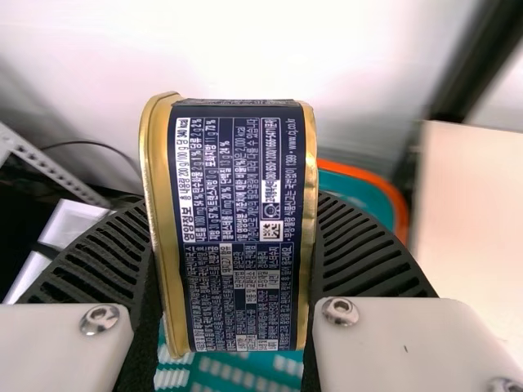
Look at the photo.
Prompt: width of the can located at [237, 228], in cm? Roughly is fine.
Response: 5

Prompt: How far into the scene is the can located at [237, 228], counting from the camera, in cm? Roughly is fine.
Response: 9

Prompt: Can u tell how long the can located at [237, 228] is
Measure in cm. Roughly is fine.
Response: 8

